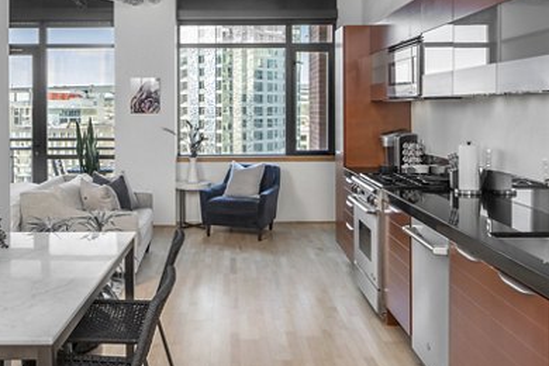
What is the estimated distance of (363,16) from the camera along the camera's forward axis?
8.92 meters

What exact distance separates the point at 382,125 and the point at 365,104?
0.26 meters

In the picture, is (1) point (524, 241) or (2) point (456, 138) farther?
(2) point (456, 138)

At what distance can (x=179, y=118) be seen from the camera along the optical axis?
9308mm

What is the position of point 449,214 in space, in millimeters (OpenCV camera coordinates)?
(856, 155, 3623)

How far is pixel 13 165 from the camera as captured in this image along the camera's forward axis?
9.32m

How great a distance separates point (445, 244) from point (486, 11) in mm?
1220

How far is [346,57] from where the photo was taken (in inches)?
279

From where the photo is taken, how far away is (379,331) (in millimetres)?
4843

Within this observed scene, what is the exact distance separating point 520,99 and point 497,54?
0.82m

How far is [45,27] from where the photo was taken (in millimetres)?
9051

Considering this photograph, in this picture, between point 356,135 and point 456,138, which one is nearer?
point 456,138

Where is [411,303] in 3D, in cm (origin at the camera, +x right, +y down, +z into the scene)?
(79, 69, 424)

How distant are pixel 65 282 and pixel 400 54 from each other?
3842mm

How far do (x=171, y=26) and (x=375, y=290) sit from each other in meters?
4.84

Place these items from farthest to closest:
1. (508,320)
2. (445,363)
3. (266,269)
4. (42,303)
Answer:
(266,269), (445,363), (508,320), (42,303)

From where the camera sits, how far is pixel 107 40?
9210 mm

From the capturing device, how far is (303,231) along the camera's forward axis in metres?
8.78

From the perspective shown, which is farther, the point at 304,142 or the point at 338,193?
the point at 304,142

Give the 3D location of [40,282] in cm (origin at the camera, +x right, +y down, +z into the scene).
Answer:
(-79, 33, 240)

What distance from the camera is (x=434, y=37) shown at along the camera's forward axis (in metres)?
4.69

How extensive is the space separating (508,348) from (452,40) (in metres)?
2.16

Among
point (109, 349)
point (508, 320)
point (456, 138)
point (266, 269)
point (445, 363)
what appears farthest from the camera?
point (266, 269)
